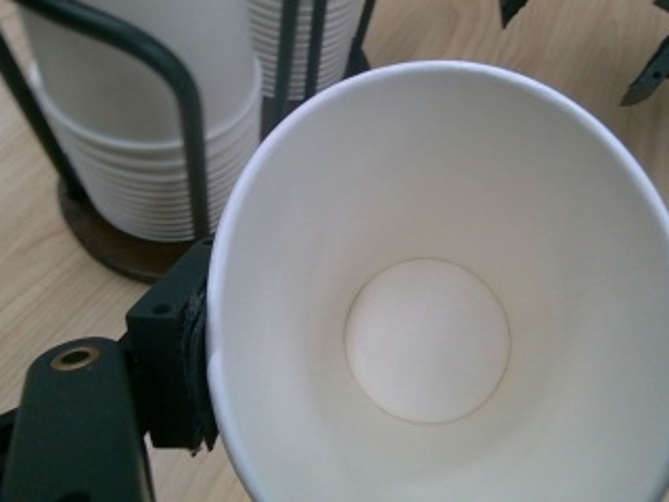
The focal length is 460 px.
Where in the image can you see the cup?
[448, 314]

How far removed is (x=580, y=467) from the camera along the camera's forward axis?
69 mm

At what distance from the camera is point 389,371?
11.3cm

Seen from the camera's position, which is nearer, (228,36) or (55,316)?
(228,36)

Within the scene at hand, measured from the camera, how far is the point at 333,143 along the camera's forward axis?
0.268 ft

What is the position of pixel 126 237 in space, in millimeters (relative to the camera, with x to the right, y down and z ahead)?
(-90, -6, 205)

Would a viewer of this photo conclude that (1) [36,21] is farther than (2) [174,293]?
Yes

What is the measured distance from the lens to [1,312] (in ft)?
0.642

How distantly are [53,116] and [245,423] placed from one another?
0.137 meters

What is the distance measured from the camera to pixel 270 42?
0.745ft

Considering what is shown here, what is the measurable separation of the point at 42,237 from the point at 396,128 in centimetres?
19.3

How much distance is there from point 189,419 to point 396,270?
0.218 feet

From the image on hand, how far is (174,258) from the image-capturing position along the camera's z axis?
20.3cm

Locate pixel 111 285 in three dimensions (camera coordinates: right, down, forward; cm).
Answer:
(-9.8, 1.5, 20.8)

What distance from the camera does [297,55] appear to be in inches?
9.14

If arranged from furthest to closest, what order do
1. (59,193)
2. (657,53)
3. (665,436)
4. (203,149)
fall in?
(59,193), (657,53), (203,149), (665,436)

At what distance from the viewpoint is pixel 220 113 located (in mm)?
156

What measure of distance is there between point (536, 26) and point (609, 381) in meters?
0.378
